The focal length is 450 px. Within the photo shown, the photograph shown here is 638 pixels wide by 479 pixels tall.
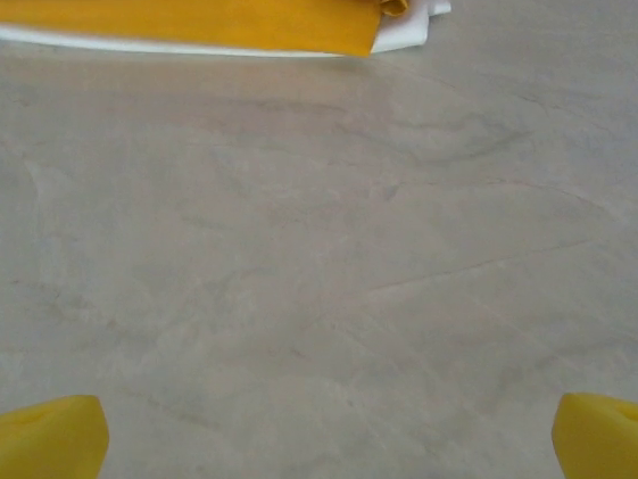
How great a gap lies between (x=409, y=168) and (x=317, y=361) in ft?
0.348

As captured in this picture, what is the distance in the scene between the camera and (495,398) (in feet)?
0.522

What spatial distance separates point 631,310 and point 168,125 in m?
0.235

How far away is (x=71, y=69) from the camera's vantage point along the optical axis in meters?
0.271

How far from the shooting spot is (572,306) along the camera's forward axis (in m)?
0.178

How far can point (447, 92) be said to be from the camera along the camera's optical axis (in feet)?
0.820

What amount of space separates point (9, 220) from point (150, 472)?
139 millimetres

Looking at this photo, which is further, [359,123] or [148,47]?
[148,47]

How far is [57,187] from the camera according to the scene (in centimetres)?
22.1

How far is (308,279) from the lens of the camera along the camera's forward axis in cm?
18.8

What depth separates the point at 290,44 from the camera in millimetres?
258

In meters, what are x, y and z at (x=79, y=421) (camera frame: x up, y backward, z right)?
(-0.035, -0.084, -0.046)

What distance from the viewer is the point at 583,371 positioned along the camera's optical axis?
0.535ft

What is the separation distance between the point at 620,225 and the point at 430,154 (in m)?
0.092

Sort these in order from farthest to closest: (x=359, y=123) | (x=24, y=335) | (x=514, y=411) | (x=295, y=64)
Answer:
1. (x=295, y=64)
2. (x=359, y=123)
3. (x=24, y=335)
4. (x=514, y=411)

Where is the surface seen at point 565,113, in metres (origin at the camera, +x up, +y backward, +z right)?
(0.068, -0.239, 0.133)

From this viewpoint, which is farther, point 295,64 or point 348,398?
point 295,64

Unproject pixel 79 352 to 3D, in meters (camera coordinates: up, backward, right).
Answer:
(-0.044, -0.174, -0.094)

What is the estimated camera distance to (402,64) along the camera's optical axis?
26.5 centimetres

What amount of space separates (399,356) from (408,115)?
134mm

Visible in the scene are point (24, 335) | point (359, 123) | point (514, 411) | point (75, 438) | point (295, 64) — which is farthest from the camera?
point (295, 64)

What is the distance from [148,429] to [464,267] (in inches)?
5.46
